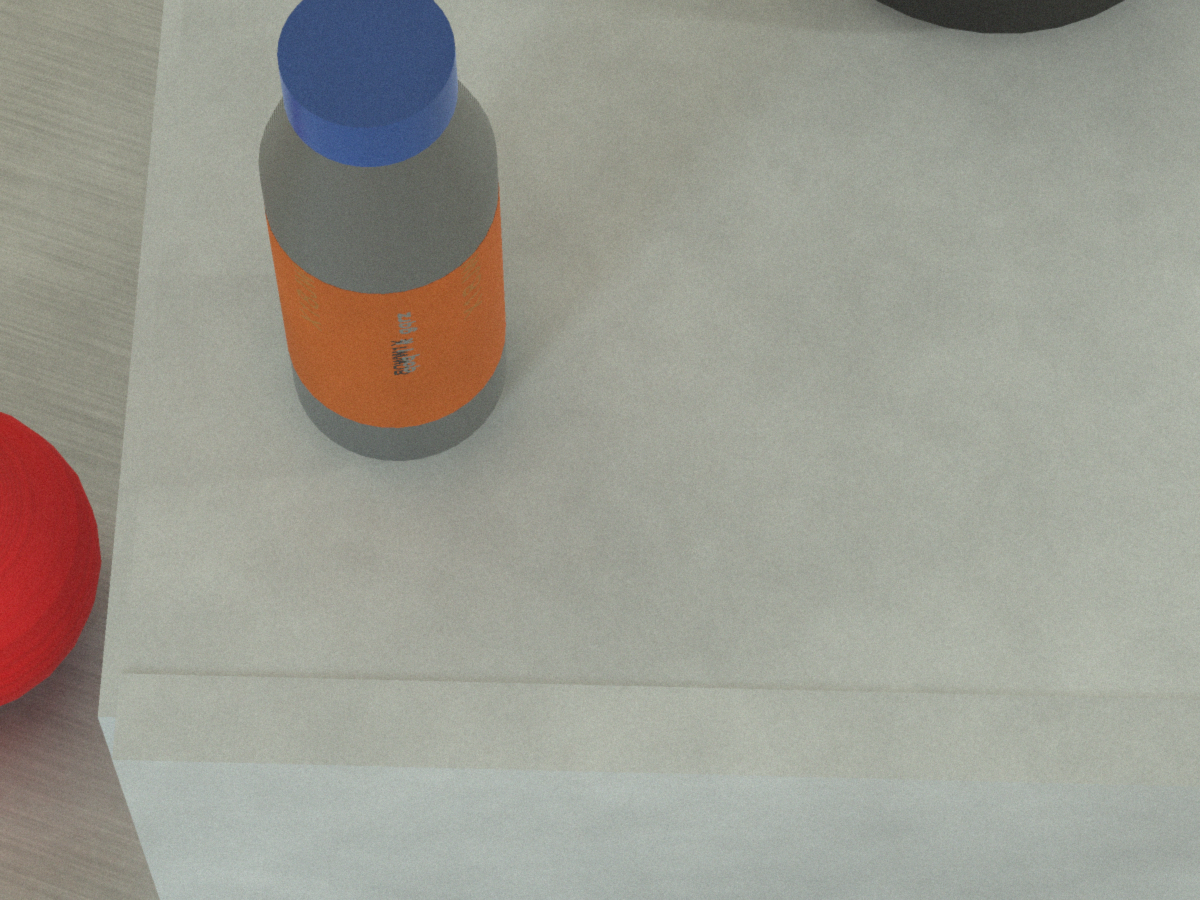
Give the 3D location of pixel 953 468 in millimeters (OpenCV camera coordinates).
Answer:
(69, 4, 698)

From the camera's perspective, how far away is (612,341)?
710 millimetres

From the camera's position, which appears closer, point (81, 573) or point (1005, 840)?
point (1005, 840)

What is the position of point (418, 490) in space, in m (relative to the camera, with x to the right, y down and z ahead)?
(-0.035, 0.008, 0.695)

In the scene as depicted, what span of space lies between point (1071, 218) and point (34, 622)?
289mm

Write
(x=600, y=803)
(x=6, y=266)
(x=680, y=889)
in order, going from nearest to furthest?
(x=600, y=803) → (x=680, y=889) → (x=6, y=266)

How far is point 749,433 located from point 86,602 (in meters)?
0.247

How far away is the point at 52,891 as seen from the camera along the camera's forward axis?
89.4cm

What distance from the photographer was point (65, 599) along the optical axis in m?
0.876

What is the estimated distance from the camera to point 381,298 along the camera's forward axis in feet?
2.090

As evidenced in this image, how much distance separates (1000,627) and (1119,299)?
0.076 meters

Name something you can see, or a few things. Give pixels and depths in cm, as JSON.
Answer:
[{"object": "bottle", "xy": [385, 228], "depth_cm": 62.0}]

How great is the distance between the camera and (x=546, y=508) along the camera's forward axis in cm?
69.4

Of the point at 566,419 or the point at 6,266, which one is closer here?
the point at 566,419

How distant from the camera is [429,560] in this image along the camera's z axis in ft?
2.260

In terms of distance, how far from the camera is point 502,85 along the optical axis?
73.5 cm

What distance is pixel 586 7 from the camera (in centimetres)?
74.3

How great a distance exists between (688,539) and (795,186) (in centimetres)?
8.1
